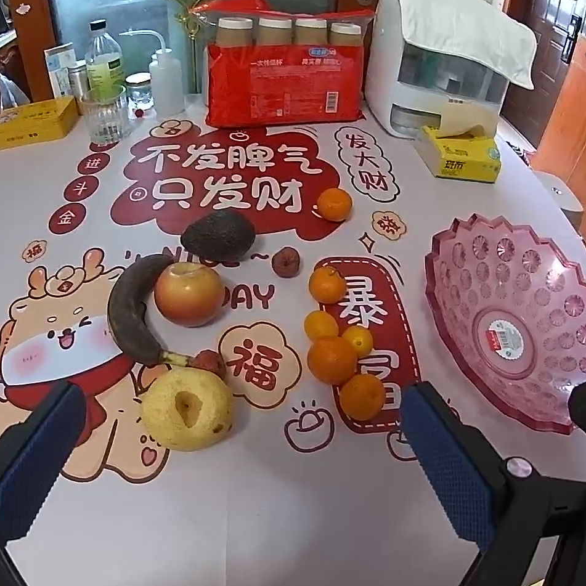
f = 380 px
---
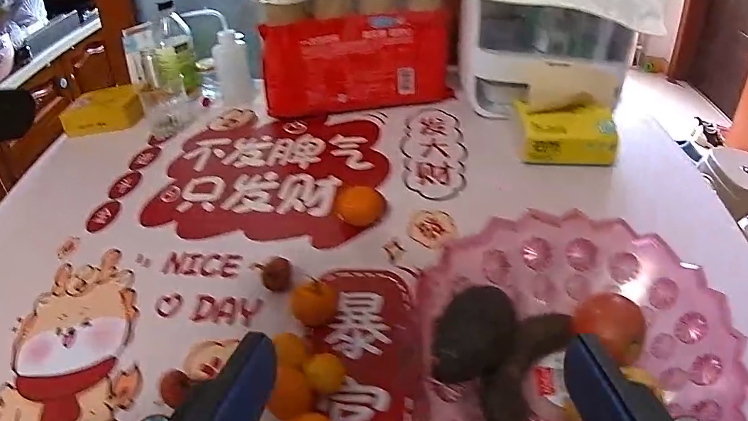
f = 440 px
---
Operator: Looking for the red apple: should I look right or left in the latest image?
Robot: Right
